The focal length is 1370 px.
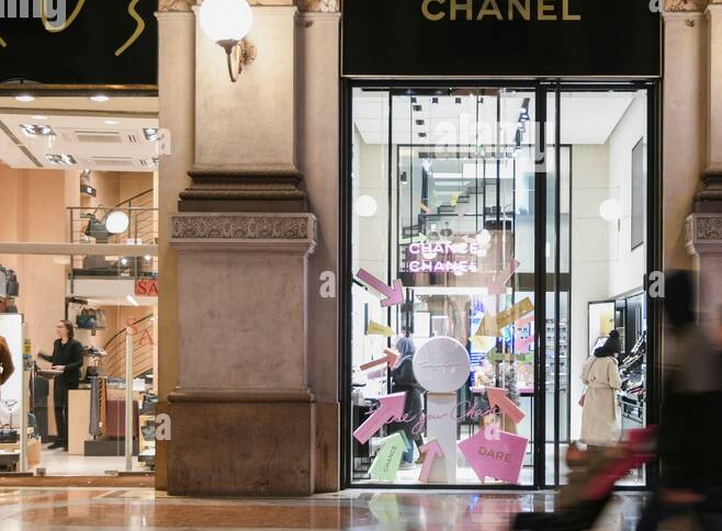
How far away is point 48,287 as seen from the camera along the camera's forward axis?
48.2 ft

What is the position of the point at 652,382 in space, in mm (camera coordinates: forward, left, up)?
(13008, -2785, -1123)

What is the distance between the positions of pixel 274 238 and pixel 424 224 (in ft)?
4.88

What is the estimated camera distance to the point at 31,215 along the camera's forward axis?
1459 cm

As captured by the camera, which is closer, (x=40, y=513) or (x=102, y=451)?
(x=40, y=513)

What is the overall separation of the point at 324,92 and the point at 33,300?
395 centimetres

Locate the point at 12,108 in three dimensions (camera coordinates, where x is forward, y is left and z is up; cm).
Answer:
(1422, 351, 160)

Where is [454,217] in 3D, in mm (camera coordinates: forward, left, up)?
(13304, -910, 463)

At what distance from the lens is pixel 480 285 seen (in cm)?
1332

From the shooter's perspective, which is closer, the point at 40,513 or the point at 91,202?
the point at 40,513

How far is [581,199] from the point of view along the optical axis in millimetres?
13115

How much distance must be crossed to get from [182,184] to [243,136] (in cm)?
82

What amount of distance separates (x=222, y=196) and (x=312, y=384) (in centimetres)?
200

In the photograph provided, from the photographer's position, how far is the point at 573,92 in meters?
13.2

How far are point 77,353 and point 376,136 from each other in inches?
157

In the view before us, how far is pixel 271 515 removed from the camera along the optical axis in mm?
11942

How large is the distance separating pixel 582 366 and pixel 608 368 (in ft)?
1.35

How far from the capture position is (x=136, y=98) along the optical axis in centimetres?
1375

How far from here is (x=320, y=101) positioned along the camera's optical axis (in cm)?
1328

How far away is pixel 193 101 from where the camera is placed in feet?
43.9
